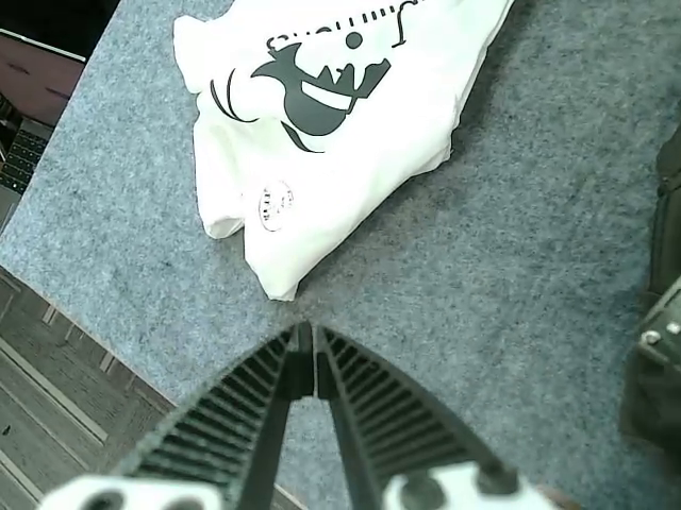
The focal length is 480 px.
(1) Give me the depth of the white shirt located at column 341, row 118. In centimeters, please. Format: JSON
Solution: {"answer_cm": 23.5}
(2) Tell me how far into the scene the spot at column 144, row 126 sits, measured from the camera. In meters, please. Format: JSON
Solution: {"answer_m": 0.289}
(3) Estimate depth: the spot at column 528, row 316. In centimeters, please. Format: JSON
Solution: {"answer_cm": 22.8}
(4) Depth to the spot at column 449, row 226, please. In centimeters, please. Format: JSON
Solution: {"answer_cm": 24.2}
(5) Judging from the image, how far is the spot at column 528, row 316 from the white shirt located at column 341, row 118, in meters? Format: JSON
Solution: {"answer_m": 0.130}
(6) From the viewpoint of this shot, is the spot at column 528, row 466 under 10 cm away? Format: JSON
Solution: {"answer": false}
